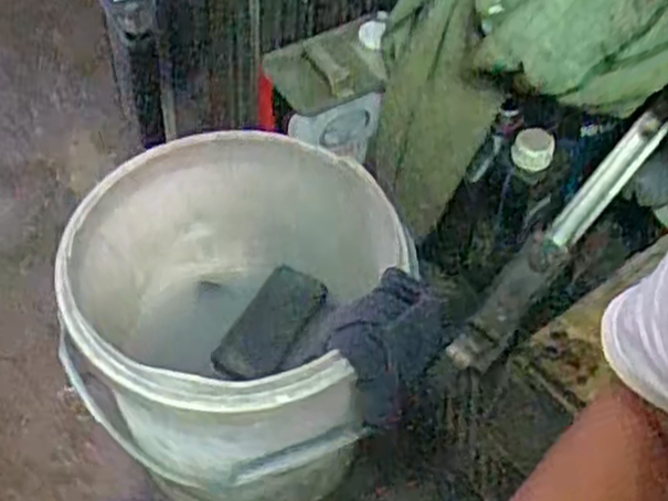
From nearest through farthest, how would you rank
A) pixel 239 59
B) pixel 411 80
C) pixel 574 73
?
pixel 574 73, pixel 411 80, pixel 239 59

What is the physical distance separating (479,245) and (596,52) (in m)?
0.254

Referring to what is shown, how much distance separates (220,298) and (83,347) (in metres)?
0.258

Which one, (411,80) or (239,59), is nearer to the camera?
(411,80)

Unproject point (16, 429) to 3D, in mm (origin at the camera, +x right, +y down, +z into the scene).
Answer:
(-356, 201, 946)

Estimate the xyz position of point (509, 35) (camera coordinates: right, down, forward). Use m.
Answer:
(0.156, -0.192, 0.795)

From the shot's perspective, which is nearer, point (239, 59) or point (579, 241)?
point (579, 241)

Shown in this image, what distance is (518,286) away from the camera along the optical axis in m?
0.969

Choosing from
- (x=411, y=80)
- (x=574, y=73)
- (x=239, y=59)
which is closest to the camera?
(x=574, y=73)

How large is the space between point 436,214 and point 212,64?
405mm

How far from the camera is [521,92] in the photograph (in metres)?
0.811

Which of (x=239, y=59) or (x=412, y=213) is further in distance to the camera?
(x=239, y=59)

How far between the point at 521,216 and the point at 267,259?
0.273 metres

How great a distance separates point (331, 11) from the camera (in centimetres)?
117.5

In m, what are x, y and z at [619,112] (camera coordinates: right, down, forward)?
(0.259, -0.125, 0.812)

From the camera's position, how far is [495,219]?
938mm

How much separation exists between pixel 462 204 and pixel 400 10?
8.23 inches

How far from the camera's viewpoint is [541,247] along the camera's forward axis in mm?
954

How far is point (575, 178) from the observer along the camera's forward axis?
921mm

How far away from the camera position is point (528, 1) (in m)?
0.790

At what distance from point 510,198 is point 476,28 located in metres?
0.194

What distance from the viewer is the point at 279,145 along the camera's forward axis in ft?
2.615

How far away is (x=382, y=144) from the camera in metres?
0.933
